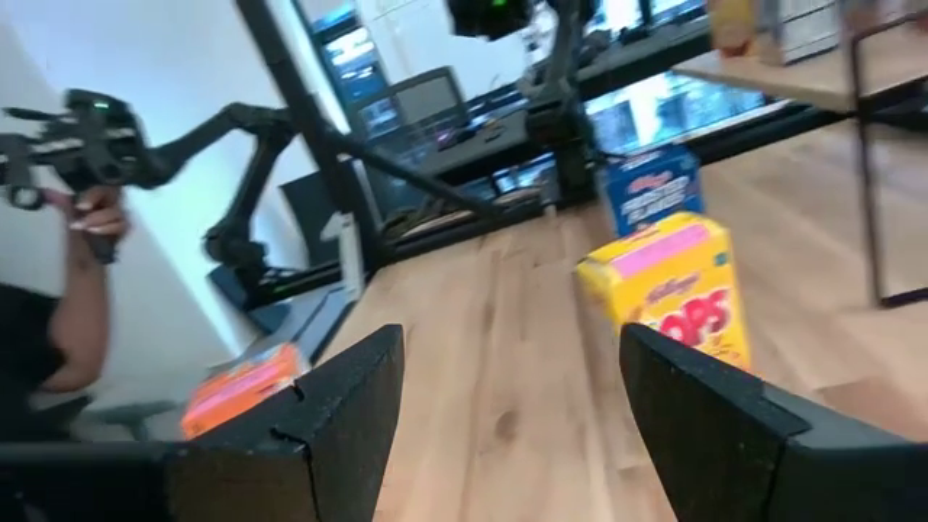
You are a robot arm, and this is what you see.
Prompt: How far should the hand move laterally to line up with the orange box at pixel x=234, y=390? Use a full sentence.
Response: Centering the tool tip on the orange box at pixel x=234, y=390 calls for a sideways translation of 15.9 centimetres left.

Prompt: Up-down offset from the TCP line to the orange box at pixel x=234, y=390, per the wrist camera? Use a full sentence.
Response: In the eye-in-hand camera, the up/down gap between the gripper's aim and the orange box at pixel x=234, y=390 is 12.1 centimetres down.

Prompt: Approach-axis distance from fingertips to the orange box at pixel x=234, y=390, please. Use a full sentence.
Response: The remaining forward travel before the fingers are even with the orange box at pixel x=234, y=390 is 14.8 centimetres.

